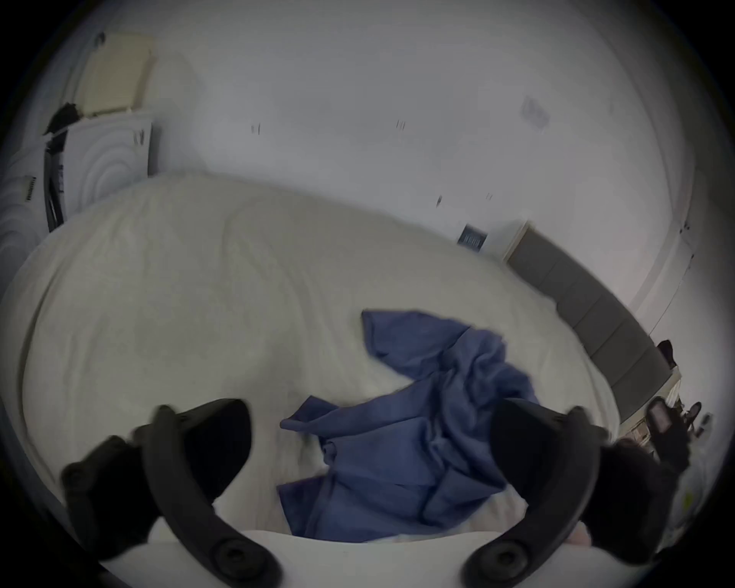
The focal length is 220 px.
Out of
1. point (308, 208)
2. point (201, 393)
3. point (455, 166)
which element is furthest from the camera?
point (455, 166)

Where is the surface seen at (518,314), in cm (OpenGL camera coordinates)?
(51.8, -6.6, -63.3)

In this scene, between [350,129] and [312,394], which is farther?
[350,129]

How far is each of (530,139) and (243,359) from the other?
164.4cm

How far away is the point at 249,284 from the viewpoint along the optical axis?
0.32 m

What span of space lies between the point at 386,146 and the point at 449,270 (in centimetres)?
67.4

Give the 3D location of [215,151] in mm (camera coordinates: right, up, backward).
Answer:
(-734, 693, -724)

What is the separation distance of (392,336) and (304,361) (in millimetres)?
137

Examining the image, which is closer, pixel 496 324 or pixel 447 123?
pixel 496 324

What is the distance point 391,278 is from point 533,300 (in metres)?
0.73

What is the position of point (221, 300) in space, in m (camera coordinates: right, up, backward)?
(-0.220, -0.008, -0.279)

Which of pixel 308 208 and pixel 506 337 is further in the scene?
pixel 308 208

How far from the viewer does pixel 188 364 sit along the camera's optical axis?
0.633 feet

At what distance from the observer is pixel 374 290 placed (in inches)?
17.34

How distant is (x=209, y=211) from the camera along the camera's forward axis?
43.9cm

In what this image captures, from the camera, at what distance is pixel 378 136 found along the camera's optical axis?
840 mm

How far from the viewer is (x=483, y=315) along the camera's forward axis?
532mm

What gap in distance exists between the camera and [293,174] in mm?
895

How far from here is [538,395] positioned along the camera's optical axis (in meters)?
0.37

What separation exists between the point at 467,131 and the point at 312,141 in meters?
0.78

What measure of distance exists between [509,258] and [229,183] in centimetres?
142.9

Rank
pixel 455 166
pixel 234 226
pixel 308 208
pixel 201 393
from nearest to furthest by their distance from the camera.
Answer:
pixel 201 393, pixel 234 226, pixel 308 208, pixel 455 166

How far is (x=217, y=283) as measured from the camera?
11.71 inches
